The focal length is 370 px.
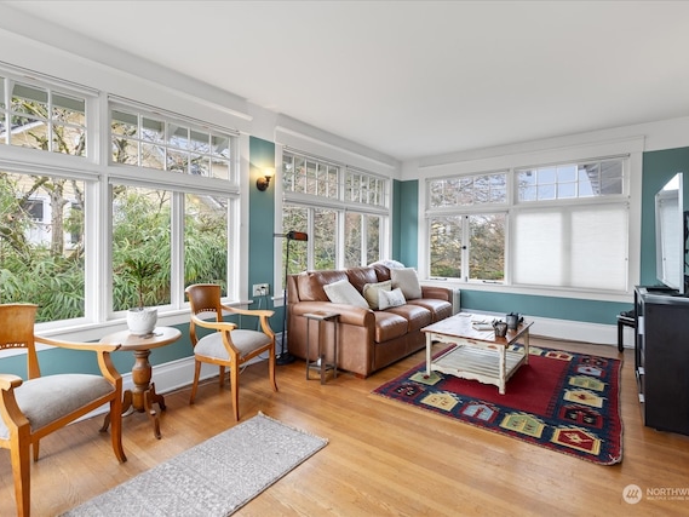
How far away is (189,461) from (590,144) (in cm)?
539

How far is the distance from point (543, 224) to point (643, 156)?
1.26m

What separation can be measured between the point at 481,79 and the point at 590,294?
3166 mm

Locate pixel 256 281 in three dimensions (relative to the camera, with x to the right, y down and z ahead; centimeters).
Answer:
(-94, 24, 385)

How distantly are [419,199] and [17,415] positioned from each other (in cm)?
549

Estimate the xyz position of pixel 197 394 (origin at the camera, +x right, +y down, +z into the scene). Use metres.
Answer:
(-1.23, 1.13, 3.02)

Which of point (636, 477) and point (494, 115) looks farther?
point (494, 115)

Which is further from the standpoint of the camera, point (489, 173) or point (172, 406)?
point (489, 173)

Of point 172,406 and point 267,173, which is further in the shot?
point 267,173

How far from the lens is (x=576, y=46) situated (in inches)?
105

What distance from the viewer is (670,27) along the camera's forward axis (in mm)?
2481

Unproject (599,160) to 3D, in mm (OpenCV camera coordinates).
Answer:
(3166, -1220, 4678)

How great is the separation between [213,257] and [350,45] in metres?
2.22

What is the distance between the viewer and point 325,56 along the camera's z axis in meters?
2.79

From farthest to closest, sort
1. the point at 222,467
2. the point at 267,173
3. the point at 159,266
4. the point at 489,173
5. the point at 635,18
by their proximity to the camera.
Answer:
the point at 489,173
the point at 267,173
the point at 159,266
the point at 635,18
the point at 222,467

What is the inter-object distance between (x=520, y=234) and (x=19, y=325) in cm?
540

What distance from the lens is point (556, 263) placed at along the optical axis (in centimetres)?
498

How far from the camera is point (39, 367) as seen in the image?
227cm

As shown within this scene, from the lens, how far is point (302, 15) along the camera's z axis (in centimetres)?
229

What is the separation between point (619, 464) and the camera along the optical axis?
7.01ft

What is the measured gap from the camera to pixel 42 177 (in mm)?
2476

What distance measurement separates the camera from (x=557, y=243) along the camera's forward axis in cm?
496

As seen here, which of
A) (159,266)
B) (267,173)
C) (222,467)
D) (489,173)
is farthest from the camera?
(489,173)
